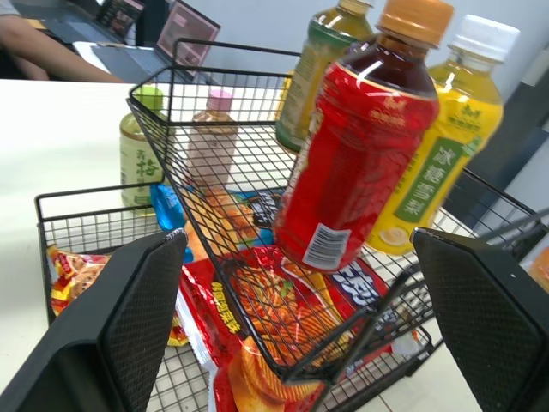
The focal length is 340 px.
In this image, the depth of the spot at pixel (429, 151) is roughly 7.6 inches.
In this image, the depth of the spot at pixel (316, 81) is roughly 11.0 inches.
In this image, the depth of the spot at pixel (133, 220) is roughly 15.5 inches.
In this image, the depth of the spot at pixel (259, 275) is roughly 11.4 inches.
